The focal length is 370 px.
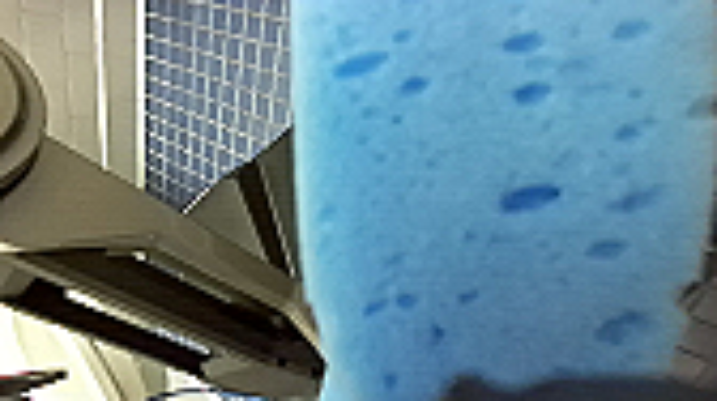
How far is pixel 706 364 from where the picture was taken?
0.516 metres

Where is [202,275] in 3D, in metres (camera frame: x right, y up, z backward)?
(-0.118, -0.058, -0.303)

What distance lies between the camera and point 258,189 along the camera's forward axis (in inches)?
21.66

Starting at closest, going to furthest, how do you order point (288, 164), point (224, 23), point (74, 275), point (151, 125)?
point (74, 275), point (288, 164), point (224, 23), point (151, 125)

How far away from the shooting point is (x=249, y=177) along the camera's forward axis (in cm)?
55.1

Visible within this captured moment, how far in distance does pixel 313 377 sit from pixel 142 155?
1.084m

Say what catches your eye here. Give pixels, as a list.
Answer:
- bright blue sponge (501, 194)

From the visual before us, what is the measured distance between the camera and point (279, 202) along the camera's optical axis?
1.746 feet

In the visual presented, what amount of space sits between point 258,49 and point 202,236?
2.090ft

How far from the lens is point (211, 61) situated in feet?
2.915

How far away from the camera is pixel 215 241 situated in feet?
0.947

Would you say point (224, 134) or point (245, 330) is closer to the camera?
point (245, 330)

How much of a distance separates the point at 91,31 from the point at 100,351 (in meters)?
0.793

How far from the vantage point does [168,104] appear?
3.327 ft

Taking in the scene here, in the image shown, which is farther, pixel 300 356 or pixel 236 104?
pixel 236 104

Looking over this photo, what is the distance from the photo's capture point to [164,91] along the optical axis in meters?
1.012

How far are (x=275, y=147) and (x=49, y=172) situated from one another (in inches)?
12.94

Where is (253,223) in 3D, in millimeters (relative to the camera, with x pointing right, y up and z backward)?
(-133, -28, -525)
